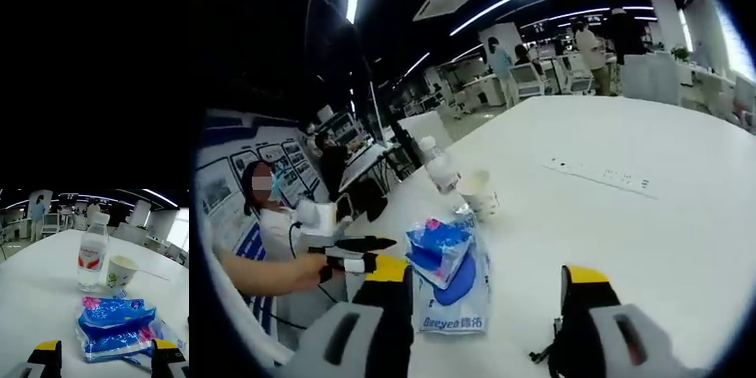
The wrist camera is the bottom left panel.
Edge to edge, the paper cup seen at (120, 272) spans six centimetres.
